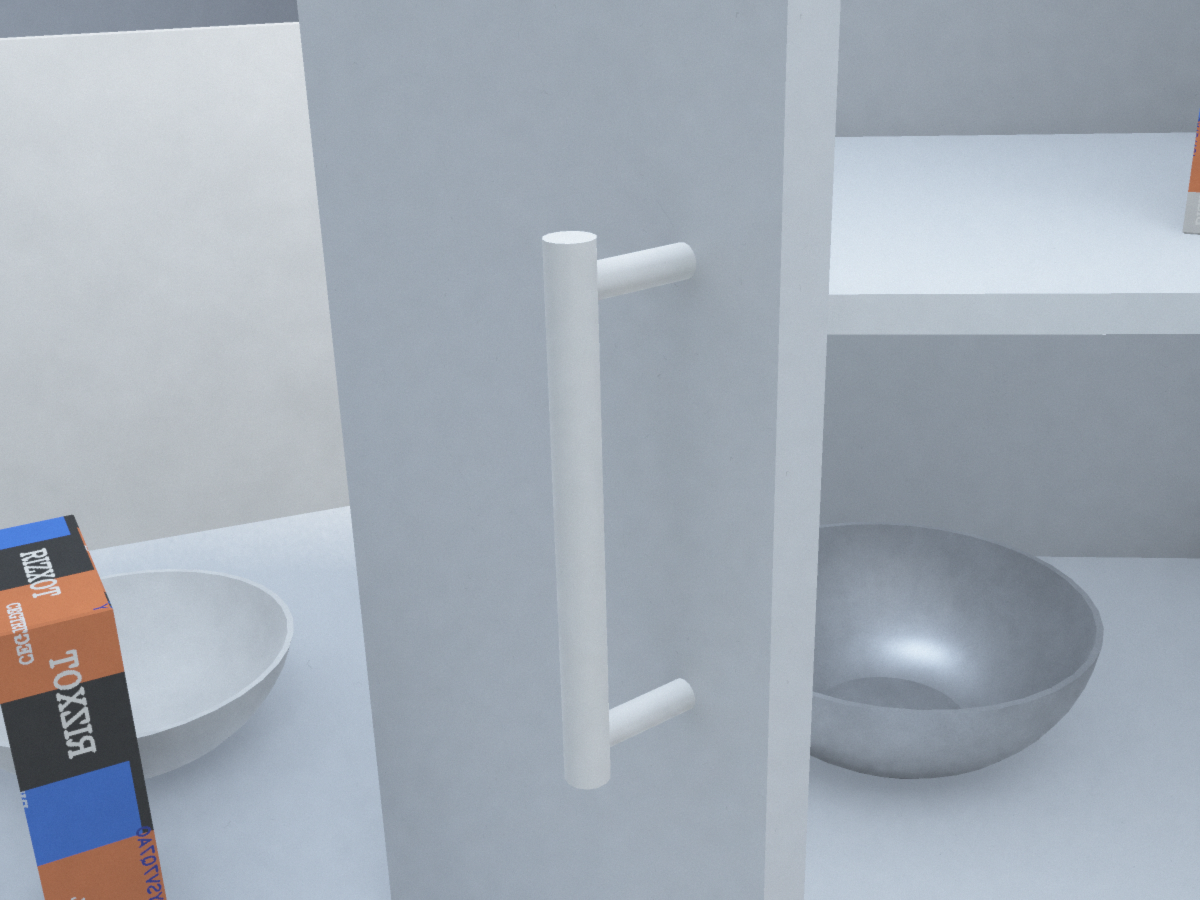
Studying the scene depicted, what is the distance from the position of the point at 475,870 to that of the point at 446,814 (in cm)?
2.1

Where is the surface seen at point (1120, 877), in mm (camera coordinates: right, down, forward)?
(207, 170, 534)

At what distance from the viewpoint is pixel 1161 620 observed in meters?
0.720

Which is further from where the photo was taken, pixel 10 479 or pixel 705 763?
pixel 10 479

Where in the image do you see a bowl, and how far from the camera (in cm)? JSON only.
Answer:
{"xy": [941, 649], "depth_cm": 67.3}

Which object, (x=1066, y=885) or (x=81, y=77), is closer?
(x=1066, y=885)

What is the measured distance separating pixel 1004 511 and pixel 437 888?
437 millimetres

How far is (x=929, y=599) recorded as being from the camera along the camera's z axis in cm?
68.6

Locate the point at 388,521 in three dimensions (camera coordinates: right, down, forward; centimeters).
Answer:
(-6.9, 2.3, 43.9)

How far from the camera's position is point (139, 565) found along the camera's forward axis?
0.841 m

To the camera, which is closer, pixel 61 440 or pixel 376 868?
pixel 376 868

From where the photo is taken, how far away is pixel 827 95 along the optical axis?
10.16 inches

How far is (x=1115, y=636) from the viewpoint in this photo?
2.316 feet

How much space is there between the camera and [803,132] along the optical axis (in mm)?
257

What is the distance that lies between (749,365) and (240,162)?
85.3cm

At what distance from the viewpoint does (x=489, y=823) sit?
0.435 m

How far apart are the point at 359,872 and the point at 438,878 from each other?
10.1 cm

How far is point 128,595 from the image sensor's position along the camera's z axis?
721mm
